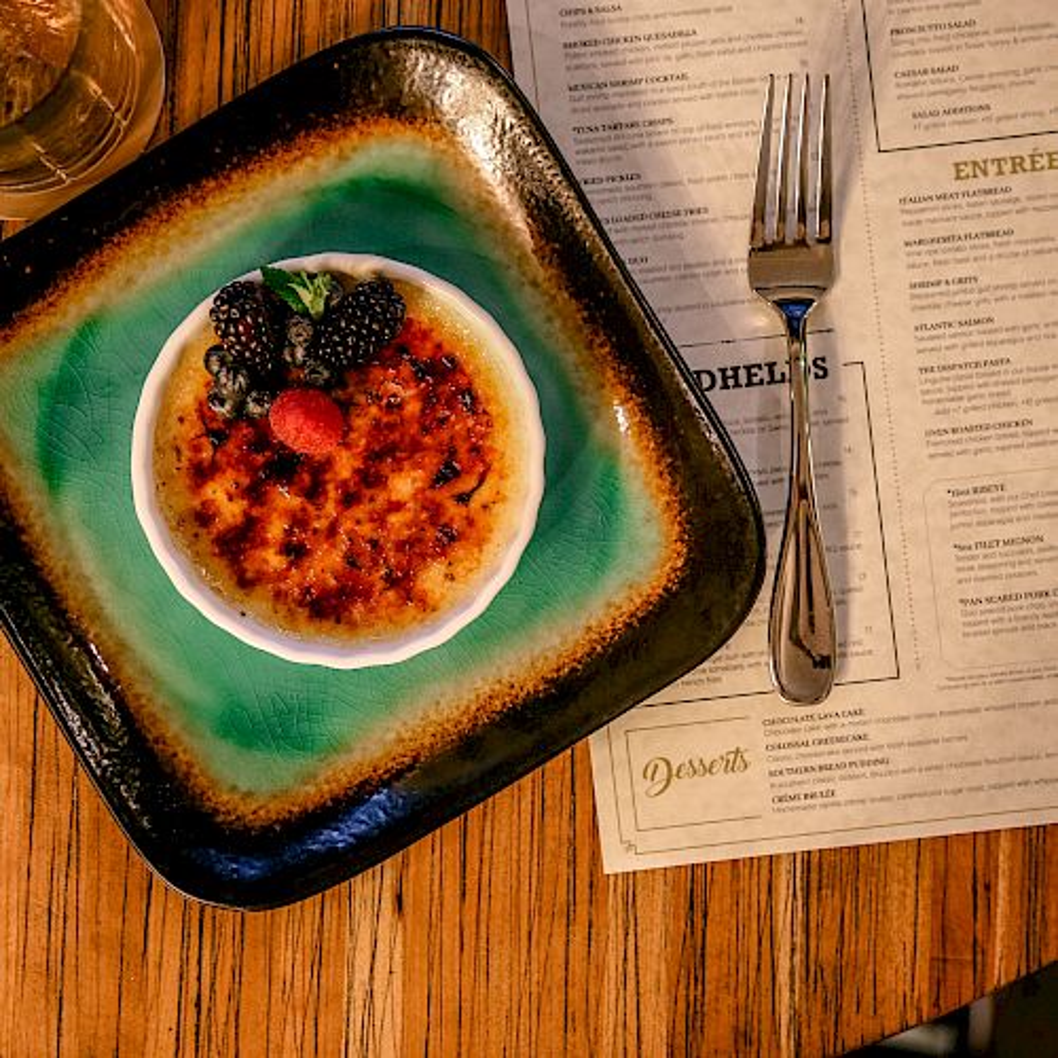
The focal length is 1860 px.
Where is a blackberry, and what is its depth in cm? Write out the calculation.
Pixel: (358, 324)
Edge pixels: (322, 362), (394, 290)
Apparent size = √((394 − 322)² + (362 − 290)²) = 102 px
Physical size ≈ 2.9 cm
Depth = focal length × physical size ÷ apparent size = 1860 × 2.9 ÷ 102 = 52.9 cm
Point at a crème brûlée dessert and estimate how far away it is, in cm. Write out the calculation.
Pixel: (348, 458)
Edge pixels: (259, 280), (436, 640)
Apparent size = √((436 − 259)² + (640 − 280)²) = 401 px
Physical size ≈ 12.0 cm
Depth = focal length × physical size ÷ apparent size = 1860 × 12.0 ÷ 401 = 55.7 cm
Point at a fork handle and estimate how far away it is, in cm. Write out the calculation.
Pixel: (803, 551)
Edge pixels: (798, 305), (803, 703)
Apparent size = √((803 − 798)² + (703 − 305)²) = 398 px
Physical size ≈ 12.2 cm
Depth = focal length × physical size ÷ apparent size = 1860 × 12.2 ÷ 398 = 57.0 cm
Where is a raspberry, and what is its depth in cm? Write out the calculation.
Pixel: (307, 422)
Edge pixels: (271, 405), (341, 436)
Apparent size = √((341 − 271)² + (436 − 405)²) = 77 px
Physical size ≈ 2.2 cm
Depth = focal length × physical size ÷ apparent size = 1860 × 2.2 ÷ 77 = 53.1 cm
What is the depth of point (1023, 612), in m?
0.59
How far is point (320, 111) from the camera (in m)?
0.56
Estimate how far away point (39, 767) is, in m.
0.58
